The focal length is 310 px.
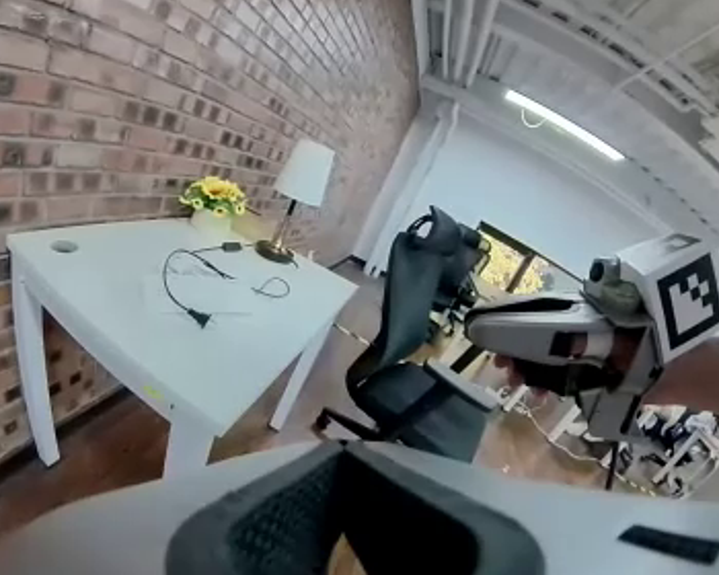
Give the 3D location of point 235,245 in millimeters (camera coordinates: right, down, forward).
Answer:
(-356, -123, 845)

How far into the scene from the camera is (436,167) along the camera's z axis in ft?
12.015

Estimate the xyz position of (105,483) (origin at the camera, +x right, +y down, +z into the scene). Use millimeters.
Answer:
(-793, 625, 696)

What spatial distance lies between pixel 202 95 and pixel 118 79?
27.7cm

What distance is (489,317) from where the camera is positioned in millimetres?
233

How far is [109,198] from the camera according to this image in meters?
0.614

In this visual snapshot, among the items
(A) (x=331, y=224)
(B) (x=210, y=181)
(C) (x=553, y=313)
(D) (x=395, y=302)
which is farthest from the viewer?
(A) (x=331, y=224)

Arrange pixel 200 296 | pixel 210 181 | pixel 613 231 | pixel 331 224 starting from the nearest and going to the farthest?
pixel 200 296
pixel 210 181
pixel 331 224
pixel 613 231

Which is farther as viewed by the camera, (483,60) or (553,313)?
(483,60)

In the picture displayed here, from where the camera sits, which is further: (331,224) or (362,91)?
(331,224)

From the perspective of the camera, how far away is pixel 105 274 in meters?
0.470

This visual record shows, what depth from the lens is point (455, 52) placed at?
2.341 m

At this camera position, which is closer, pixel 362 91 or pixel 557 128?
pixel 362 91

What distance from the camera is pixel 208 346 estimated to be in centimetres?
45.6

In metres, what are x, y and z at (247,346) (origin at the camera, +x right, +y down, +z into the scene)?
(-0.192, 0.101, 0.505)

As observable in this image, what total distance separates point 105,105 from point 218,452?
116.5 centimetres

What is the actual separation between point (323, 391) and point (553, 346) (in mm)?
1597

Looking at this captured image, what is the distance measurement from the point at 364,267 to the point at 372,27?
9.663 feet

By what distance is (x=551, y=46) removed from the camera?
1.678 meters

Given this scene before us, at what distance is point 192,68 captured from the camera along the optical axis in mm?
640

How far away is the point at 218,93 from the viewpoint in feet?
2.543

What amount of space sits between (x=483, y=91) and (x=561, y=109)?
881 millimetres

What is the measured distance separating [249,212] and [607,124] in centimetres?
353.1
